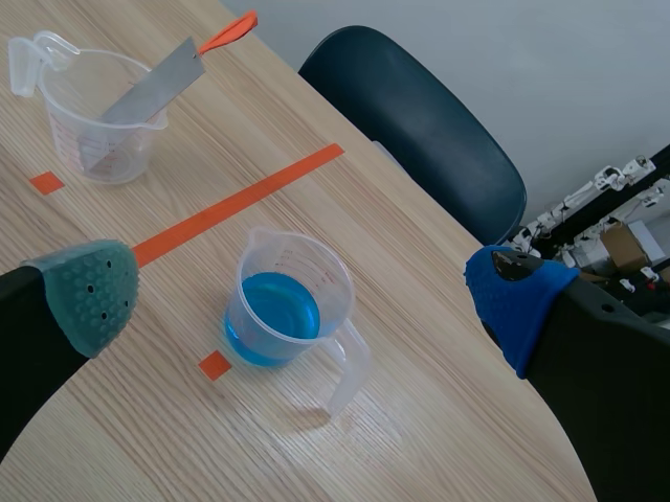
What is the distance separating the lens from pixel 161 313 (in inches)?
13.29

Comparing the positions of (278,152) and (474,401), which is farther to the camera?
(278,152)

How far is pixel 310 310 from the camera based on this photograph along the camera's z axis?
368mm

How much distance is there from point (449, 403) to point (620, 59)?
4.325 feet

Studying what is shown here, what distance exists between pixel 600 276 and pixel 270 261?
200.2cm

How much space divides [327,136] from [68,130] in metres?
0.324

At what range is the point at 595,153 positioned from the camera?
4.948 ft

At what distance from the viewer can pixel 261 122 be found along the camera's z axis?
522 millimetres

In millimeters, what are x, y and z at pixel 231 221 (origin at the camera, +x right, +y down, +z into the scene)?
(-112, -28, 420)

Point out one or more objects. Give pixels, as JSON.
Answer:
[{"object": "blue beaker", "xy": [288, 310]}]

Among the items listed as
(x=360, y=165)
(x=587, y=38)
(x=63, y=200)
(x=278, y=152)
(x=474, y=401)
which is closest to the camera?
(x=63, y=200)

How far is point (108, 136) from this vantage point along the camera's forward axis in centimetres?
31.8

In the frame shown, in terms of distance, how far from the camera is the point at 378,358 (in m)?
0.408

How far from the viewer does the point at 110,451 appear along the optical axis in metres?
0.273

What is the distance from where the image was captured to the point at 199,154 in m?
0.448

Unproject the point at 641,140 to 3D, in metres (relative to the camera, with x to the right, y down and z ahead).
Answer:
(1.086, -0.393, 1.464)

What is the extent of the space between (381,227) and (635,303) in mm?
1768
